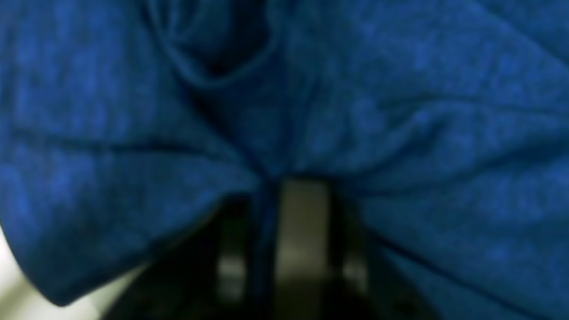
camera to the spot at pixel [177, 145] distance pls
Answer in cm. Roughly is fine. ~11 centimetres.
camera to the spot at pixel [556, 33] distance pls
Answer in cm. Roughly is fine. ~13 centimetres.
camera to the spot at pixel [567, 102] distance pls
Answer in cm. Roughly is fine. ~13 centimetres.
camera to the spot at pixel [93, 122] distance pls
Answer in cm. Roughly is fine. ~11 centimetres.
